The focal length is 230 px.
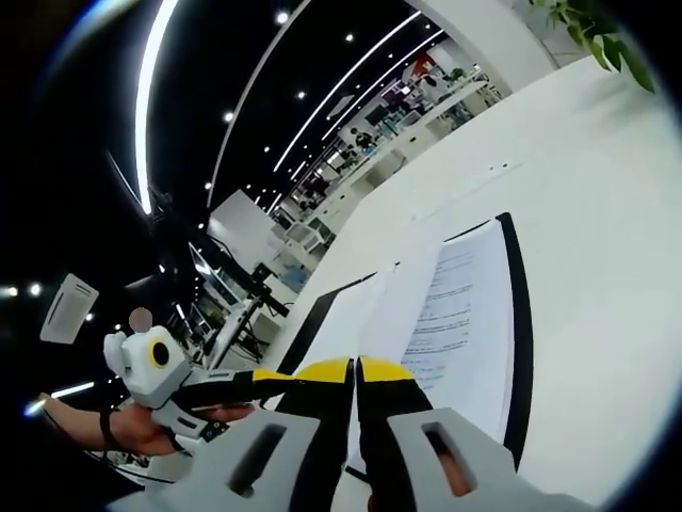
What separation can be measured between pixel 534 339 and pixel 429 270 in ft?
0.573

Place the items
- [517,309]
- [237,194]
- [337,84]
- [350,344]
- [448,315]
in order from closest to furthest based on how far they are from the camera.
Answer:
[517,309] → [448,315] → [350,344] → [337,84] → [237,194]

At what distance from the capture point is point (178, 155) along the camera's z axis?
238.4cm

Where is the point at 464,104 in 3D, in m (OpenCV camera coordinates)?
(2.285, -3.135, 3.239)

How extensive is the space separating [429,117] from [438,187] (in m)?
2.045

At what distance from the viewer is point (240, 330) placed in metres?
0.558

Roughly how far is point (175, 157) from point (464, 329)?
12.606 ft

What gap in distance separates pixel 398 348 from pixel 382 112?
19.190ft

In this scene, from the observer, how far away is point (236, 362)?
1524mm

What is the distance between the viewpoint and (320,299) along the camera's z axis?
1.892 ft

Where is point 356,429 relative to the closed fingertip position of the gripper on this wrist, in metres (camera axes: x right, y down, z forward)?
(0.003, 0.108, 0.057)

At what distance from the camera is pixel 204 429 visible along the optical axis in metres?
0.117

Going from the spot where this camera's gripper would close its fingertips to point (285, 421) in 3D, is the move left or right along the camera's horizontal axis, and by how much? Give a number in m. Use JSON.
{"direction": "left", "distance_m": 0.023}

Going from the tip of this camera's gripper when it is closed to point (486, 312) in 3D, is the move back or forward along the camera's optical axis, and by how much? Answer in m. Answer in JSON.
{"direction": "forward", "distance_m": 0.048}

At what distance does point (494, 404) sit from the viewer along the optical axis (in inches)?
4.23

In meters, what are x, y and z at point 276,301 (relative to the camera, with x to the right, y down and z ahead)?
(-0.264, 0.144, 0.782)

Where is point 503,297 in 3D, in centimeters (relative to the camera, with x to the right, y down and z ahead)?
(14.0, 3.2, 16.8)

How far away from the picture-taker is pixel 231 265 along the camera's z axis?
703 mm

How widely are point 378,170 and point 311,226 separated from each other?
1354 mm

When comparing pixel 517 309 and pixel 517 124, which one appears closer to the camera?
pixel 517 309

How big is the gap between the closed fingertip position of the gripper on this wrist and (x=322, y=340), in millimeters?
290

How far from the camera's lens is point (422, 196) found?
1.733 feet

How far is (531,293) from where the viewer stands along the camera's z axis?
151 millimetres

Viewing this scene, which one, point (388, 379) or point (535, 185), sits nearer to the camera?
point (388, 379)

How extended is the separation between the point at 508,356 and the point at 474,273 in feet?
0.363

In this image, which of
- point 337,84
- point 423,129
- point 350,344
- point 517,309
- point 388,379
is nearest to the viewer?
point 388,379

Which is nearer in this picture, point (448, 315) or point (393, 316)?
point (448, 315)
